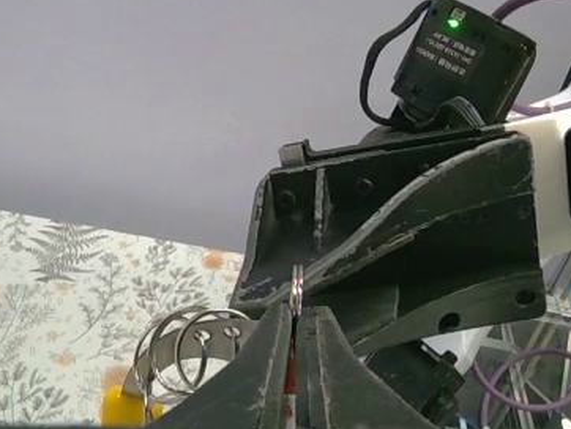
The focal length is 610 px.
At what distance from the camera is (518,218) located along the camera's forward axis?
22.9cm

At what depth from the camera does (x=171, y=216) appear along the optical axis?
35.24 inches

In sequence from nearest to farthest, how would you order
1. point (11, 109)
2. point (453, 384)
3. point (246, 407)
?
point (246, 407), point (453, 384), point (11, 109)

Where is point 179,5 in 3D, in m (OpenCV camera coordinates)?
(-0.123, -0.242, 0.725)

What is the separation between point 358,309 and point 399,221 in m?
0.04

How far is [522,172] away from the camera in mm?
216

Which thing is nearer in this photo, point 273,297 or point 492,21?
point 273,297

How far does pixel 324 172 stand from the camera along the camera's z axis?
0.23 meters

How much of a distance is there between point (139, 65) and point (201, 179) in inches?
6.74

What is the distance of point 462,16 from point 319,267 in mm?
170

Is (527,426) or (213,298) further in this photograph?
(213,298)

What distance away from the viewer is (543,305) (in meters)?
0.23

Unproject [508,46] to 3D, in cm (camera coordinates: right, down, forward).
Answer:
(10.6, -7.9, 28.9)

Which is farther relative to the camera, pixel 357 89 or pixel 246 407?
pixel 357 89

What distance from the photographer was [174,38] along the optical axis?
0.75 metres

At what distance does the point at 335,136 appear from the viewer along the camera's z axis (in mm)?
796

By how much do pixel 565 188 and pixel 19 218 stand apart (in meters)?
0.78

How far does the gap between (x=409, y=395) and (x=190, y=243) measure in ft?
1.55

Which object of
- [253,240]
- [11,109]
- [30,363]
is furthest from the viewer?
[11,109]

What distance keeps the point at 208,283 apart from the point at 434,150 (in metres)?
0.60

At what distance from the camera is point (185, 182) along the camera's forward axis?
2.820 feet

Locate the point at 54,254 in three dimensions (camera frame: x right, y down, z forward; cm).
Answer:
(-29.9, 5.3, 80.1)

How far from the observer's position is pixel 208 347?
6.12 inches
